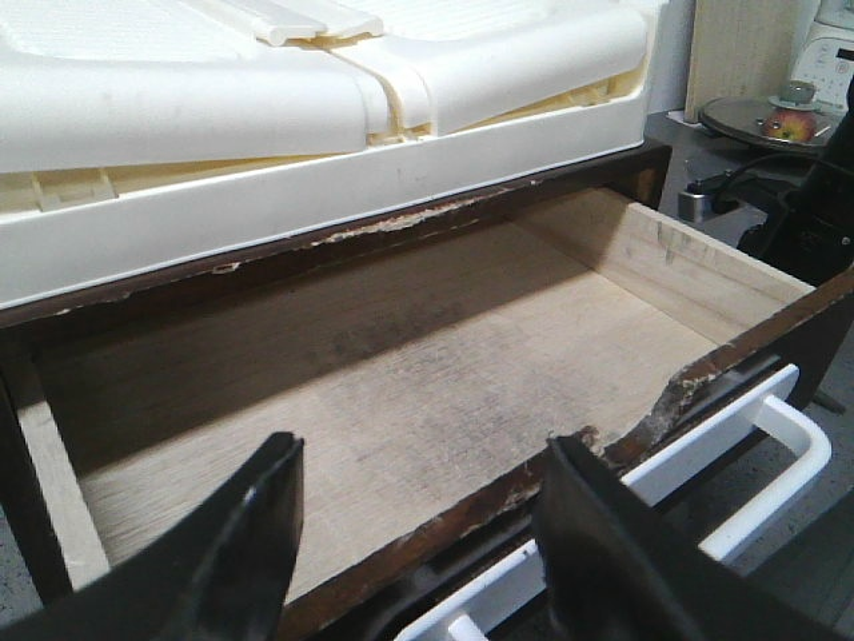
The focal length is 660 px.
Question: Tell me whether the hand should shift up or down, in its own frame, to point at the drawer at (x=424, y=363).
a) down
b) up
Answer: a

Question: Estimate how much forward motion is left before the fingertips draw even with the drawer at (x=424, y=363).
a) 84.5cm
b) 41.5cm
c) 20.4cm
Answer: c

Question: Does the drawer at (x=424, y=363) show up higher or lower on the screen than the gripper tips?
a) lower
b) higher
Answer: b

